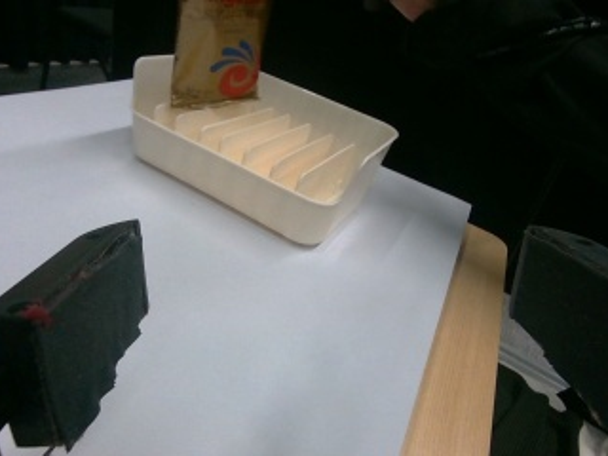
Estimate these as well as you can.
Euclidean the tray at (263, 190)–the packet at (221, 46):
13.5 centimetres
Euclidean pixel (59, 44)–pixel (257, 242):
249.8 centimetres
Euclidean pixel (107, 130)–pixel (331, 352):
34.2 centimetres
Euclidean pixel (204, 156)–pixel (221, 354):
17.9 centimetres
